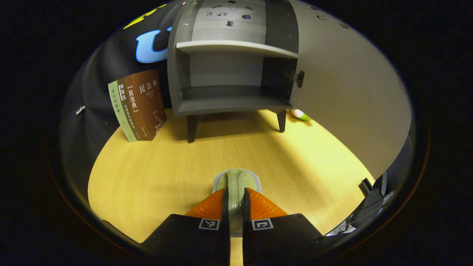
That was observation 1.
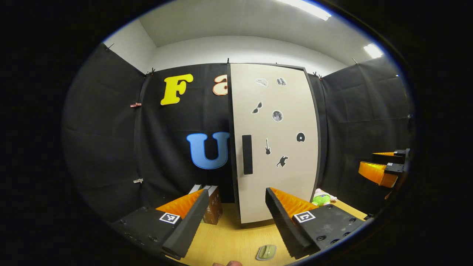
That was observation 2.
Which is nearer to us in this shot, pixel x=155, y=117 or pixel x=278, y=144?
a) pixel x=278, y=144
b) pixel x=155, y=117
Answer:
a
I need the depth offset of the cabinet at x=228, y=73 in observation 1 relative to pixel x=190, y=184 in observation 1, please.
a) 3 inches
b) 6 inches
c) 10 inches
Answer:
c
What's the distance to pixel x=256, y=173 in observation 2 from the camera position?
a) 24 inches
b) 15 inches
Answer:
b
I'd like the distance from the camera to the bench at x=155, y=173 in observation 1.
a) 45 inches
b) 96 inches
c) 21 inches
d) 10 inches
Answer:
d
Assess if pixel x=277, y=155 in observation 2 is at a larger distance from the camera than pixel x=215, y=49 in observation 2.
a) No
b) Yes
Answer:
a
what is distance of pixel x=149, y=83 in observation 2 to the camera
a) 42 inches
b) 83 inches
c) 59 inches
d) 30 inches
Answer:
d
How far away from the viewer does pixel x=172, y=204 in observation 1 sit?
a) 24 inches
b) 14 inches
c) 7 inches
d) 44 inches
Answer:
c
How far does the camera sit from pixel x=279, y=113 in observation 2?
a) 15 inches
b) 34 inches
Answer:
a
